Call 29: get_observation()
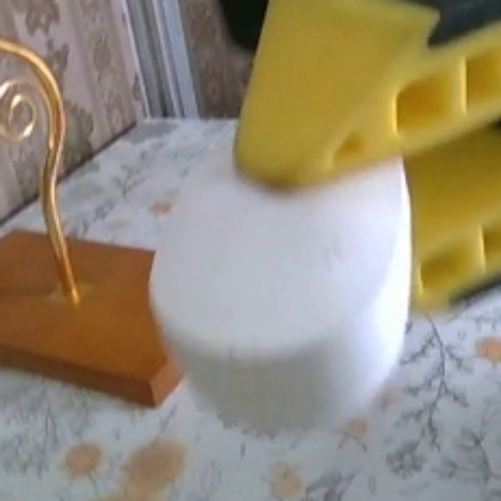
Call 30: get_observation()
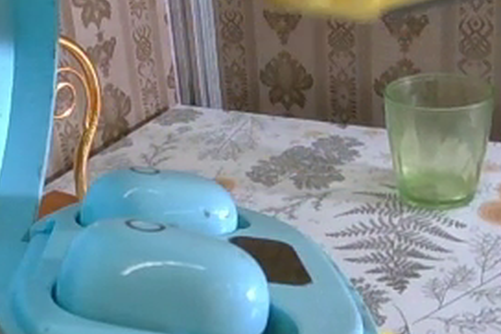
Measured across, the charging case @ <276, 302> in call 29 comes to 4.0 cm.
